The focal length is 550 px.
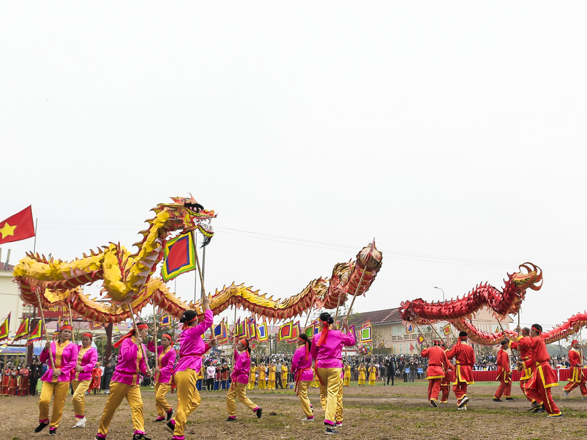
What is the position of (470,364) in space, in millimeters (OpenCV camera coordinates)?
(5042, 4115, 15270)

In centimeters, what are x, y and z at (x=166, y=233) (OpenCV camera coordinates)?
(-326, 36, 1436)

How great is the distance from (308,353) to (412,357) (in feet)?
116

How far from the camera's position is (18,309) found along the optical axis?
68743 millimetres

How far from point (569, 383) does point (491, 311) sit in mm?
3399

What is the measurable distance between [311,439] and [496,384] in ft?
73.6

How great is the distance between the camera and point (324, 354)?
10193mm

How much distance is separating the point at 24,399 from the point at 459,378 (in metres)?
18.4

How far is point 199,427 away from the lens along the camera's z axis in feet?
36.8

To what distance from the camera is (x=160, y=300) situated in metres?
19.0

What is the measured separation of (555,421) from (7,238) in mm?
15088

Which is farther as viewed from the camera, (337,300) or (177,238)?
(337,300)

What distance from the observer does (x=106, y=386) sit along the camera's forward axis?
26.5 meters

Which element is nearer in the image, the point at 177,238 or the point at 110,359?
the point at 177,238

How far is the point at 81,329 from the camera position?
186 ft

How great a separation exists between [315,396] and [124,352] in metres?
12.3

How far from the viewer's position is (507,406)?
1443 centimetres

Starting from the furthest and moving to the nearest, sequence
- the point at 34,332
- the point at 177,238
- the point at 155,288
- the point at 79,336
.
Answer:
1. the point at 79,336
2. the point at 34,332
3. the point at 155,288
4. the point at 177,238

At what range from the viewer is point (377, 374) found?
39.1 m

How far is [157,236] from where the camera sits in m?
14.3

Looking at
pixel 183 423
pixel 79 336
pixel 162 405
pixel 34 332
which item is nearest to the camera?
pixel 183 423

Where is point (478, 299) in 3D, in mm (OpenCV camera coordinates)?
(5984, 2579, 17375)

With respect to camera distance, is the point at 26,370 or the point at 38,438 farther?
the point at 26,370
